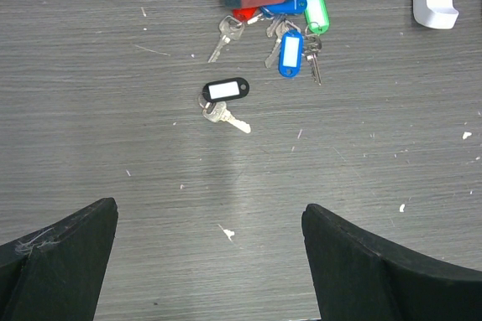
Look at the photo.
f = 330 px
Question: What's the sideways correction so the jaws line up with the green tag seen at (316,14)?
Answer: right: 11.0 cm

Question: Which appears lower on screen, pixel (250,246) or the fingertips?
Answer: pixel (250,246)

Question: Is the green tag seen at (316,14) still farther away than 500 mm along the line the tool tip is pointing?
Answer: nope

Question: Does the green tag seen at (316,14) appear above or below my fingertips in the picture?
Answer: above

